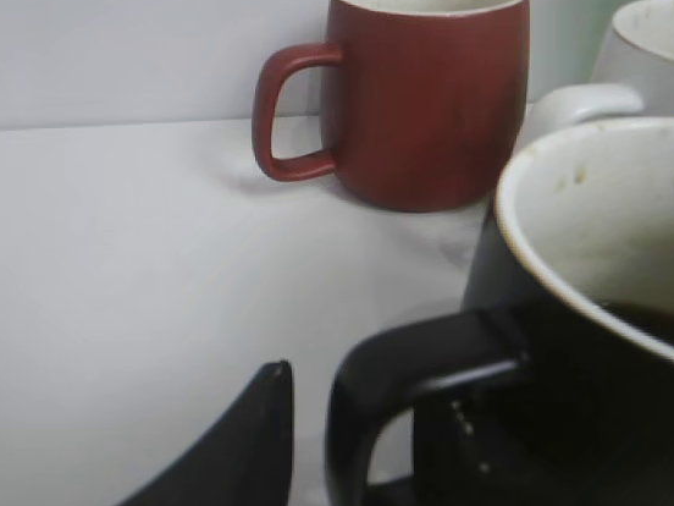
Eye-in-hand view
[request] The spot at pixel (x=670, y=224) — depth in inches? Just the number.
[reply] 5.6
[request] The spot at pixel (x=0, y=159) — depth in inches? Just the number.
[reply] 11.8
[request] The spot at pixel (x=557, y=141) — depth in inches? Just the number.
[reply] 5.3
